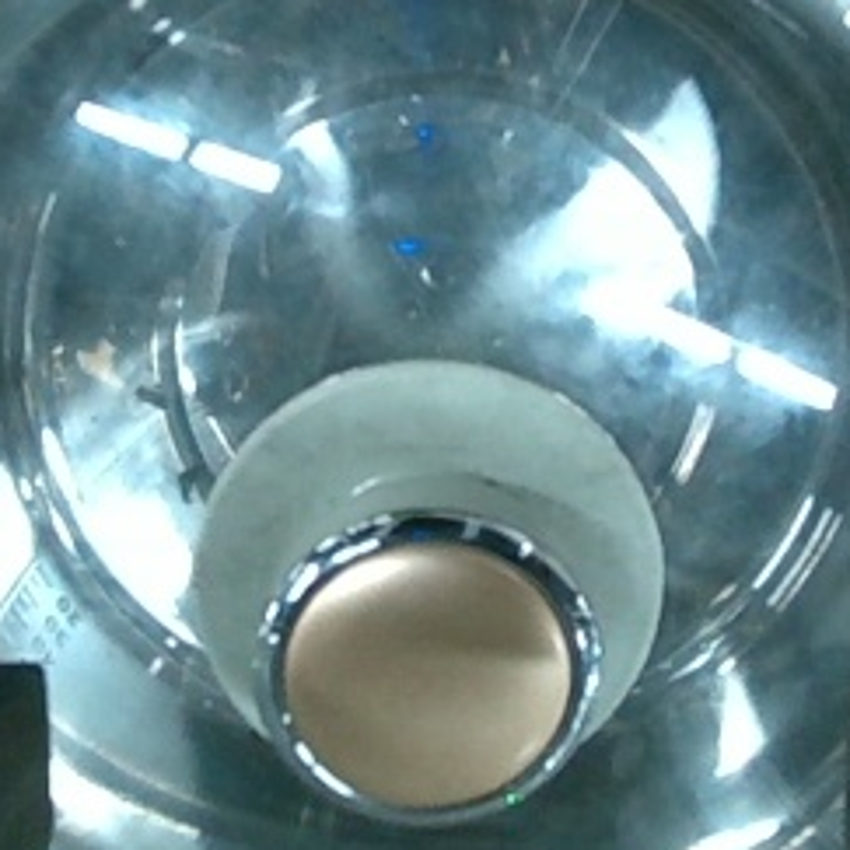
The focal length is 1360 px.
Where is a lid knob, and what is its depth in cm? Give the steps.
Position in the image: (428, 666)
Opposite edges: (313, 758), (543, 593)
Size in pixels = sqrt((543 - 313)^2 + (758 - 593)^2) = 283 px
Physical size ≈ 3.6 cm
Distance from the camera = focal length * physical size / size in pixels = 1360 * 3.6 / 283 = 17.3 cm
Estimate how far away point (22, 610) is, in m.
0.261
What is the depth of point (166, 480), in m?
0.289
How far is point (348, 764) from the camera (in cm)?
17.2
